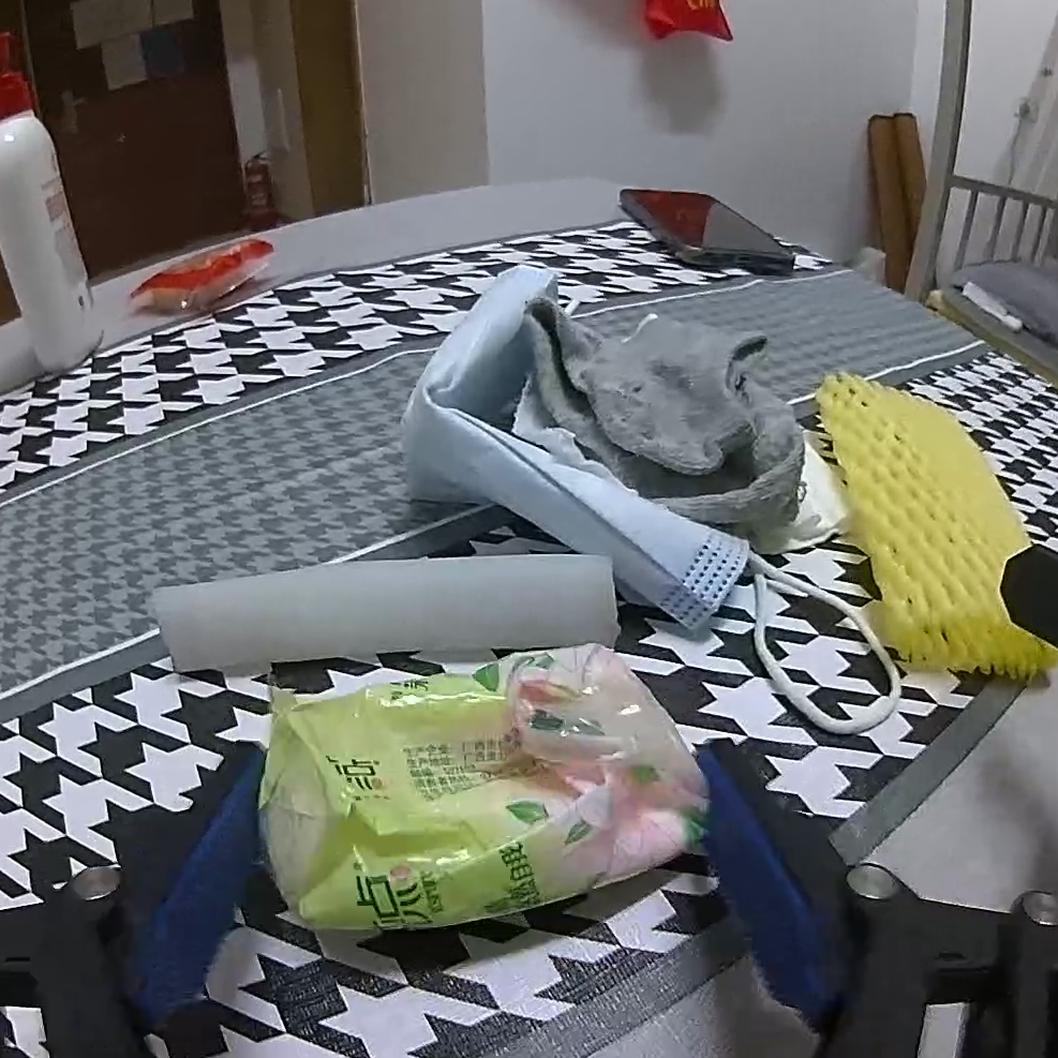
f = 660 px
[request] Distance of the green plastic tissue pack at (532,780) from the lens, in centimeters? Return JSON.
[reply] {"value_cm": 9.9}
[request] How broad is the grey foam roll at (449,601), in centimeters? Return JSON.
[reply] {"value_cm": 2.1}
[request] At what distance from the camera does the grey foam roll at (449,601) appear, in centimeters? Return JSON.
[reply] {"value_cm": 14.6}
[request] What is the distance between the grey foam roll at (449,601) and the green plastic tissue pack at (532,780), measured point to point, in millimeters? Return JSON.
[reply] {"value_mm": 56}
